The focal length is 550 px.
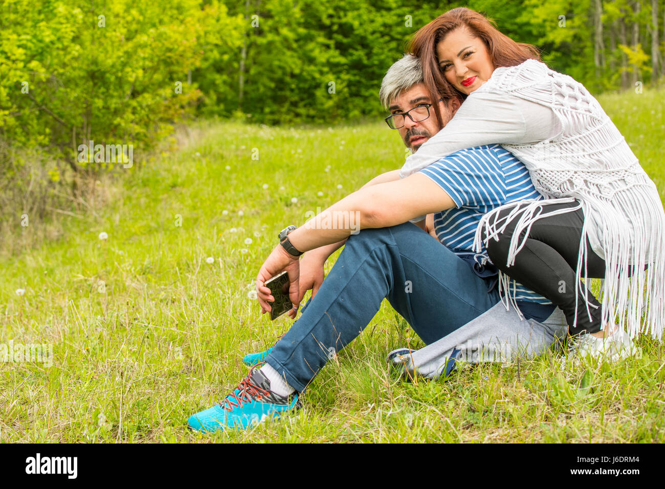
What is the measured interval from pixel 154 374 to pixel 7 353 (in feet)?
3.41

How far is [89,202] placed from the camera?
7.17 metres

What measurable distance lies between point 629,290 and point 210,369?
1.84m

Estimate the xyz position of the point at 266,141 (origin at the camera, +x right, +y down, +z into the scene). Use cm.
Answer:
(-134, -209, 1111)

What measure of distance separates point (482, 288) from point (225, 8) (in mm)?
12673

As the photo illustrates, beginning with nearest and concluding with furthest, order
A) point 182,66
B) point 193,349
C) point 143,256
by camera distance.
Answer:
point 193,349, point 143,256, point 182,66

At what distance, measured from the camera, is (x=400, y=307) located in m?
2.16

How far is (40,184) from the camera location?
24.5 ft

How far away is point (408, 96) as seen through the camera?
247 centimetres

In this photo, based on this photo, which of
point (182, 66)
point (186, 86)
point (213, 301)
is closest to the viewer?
point (213, 301)

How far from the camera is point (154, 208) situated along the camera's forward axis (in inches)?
268

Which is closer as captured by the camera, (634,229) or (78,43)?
(634,229)

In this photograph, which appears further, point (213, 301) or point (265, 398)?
point (213, 301)

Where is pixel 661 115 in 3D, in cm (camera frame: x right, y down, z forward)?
(572, -224, 955)

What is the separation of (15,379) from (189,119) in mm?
13765

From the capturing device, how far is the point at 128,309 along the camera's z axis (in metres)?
3.49

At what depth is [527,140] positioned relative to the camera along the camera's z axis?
2041 mm

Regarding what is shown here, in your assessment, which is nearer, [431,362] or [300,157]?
[431,362]

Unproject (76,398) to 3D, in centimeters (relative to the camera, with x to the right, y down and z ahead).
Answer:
(-109, 66, 233)

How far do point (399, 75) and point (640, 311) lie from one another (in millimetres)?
1391

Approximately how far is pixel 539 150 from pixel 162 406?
5.86 ft

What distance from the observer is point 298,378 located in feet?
6.64

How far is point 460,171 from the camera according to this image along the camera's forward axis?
6.46 feet
